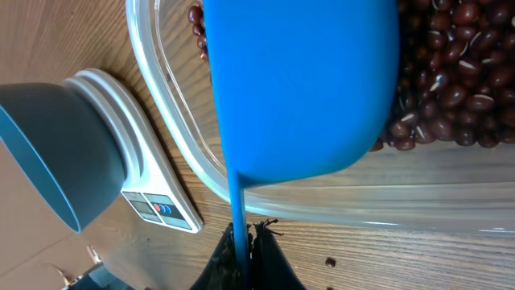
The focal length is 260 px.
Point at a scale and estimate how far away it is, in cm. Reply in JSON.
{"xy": [153, 192], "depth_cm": 31.3}
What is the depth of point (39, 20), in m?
0.35
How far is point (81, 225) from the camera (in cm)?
25.0
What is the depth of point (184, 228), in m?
0.32
